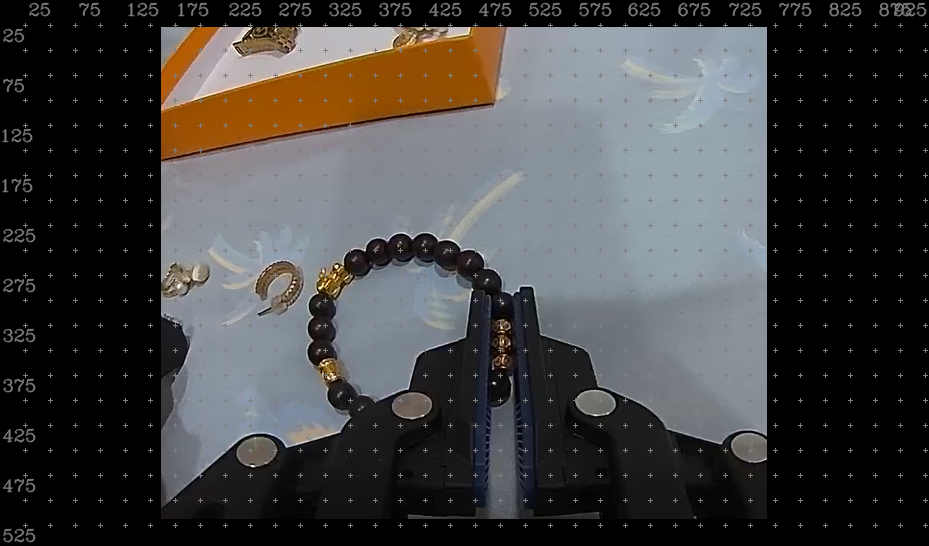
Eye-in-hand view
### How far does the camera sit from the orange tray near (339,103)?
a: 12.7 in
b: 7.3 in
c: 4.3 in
b

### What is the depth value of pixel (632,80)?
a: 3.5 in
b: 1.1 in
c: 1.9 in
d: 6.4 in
d

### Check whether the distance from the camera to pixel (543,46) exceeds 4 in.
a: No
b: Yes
b

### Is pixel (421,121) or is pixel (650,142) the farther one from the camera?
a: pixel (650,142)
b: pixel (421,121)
b

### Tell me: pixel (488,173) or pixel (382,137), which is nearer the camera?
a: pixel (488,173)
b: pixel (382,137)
a

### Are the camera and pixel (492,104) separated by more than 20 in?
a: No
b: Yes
a

